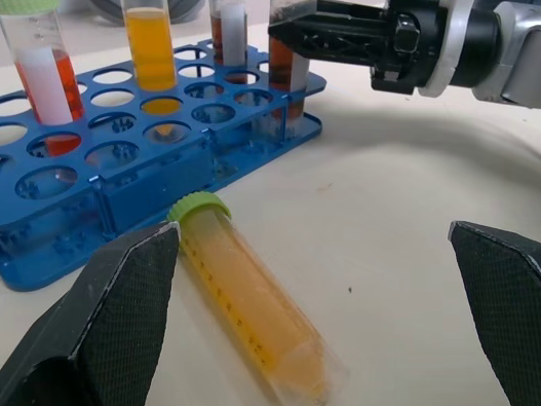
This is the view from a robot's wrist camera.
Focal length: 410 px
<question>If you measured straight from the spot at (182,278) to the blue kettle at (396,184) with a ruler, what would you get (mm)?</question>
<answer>not visible</answer>
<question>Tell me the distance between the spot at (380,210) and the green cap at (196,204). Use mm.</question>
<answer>114 millimetres</answer>
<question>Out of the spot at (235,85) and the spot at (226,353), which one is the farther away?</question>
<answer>the spot at (235,85)</answer>
